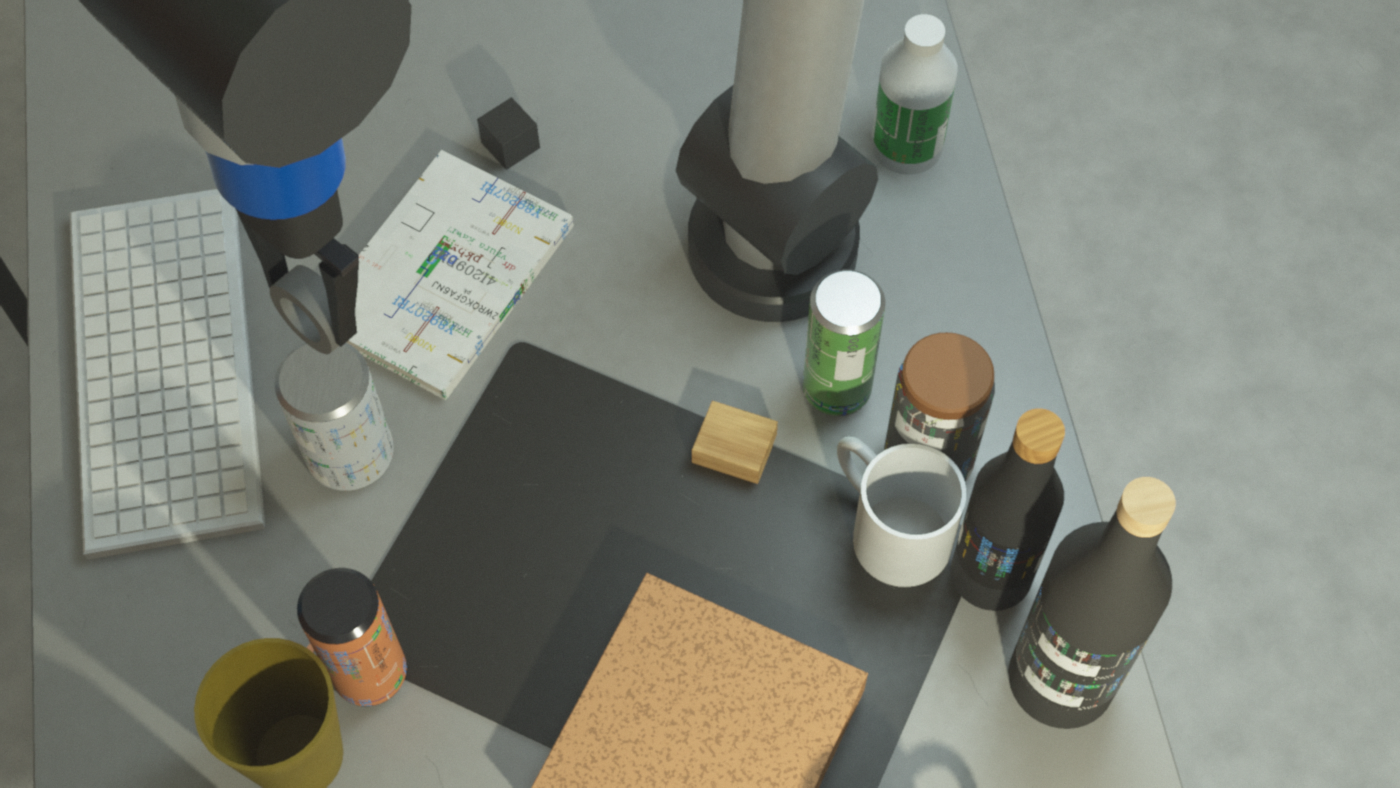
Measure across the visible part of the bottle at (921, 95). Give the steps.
Real size: about 5.7 cm
Edges: (878, 88), (951, 100)
Size in the image = sqrt((951 - 878)^2 + (100 - 88)^2) = 74 px
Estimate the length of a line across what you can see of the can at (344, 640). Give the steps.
Real size: about 5.0 cm
Edges: (317, 654), (388, 619)
Size in the image = sqrt((388 - 317)^2 + (654 - 619)^2) = 79 px
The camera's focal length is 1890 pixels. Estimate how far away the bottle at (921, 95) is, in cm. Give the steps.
Distance from the camera = focal length * real size / size in the image = 1890 * 5.7 / 74 = 145.6 cm
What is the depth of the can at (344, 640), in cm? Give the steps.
Distance from the camera = focal length * real size / size in the image = 1890 * 5.0 / 79 = 119.6 cm
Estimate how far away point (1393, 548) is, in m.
2.06
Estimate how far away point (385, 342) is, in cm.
144.9
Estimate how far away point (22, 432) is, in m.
2.13
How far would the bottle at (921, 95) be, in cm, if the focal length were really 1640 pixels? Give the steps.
Distance from the camera = focal length * real size / size in the image = 1640 * 5.7 / 74 = 126.3 cm
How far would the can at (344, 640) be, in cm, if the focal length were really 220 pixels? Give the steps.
Distance from the camera = focal length * real size / size in the image = 220 * 5.0 / 79 = 13.9 cm
